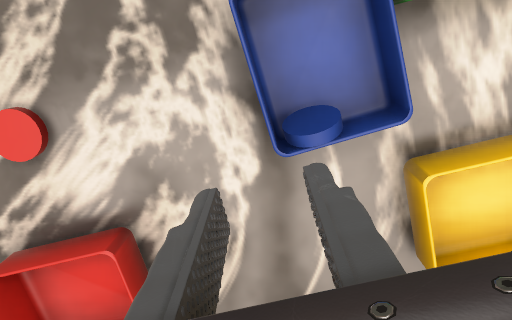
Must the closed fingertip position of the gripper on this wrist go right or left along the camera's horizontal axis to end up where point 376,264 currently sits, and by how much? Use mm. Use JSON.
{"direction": "right", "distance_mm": 25}

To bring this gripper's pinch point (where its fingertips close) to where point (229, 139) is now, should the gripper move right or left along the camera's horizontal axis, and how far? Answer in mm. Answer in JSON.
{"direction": "left", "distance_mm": 27}

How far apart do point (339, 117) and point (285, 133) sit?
0.040 metres

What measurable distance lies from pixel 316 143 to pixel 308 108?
42 mm

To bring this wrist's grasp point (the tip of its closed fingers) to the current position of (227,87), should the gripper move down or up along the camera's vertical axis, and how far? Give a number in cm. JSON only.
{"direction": "up", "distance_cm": 7.7}

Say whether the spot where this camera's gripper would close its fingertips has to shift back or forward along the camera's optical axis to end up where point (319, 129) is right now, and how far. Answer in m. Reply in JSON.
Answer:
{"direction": "forward", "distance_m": 0.079}

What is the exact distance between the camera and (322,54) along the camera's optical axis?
0.948ft

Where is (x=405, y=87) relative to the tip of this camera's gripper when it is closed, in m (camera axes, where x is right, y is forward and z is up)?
(0.096, 0.070, 0.068)

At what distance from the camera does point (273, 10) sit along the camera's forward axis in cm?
28.0

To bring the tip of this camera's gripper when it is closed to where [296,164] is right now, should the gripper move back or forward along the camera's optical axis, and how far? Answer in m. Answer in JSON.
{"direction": "forward", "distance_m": 0.134}

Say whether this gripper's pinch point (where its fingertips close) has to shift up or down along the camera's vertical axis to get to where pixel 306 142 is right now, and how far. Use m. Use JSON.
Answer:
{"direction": "up", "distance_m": 0.031}

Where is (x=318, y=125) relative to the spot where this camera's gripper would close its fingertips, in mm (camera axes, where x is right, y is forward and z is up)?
(40, 84, 44)

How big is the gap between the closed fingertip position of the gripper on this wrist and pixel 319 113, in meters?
0.120

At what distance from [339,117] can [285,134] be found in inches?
1.60

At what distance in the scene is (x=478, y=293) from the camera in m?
0.062

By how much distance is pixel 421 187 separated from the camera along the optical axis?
10.93 inches

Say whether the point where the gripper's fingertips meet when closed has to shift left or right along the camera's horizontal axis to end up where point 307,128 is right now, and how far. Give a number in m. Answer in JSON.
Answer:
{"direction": "right", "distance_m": 0.032}

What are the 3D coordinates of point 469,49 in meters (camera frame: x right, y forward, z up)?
(0.164, 0.289, 0.085)

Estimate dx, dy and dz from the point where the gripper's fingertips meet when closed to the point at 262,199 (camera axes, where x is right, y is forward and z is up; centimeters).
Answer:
(0.1, 14.4, -1.5)

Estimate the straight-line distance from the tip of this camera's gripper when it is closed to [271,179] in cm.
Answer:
13.9
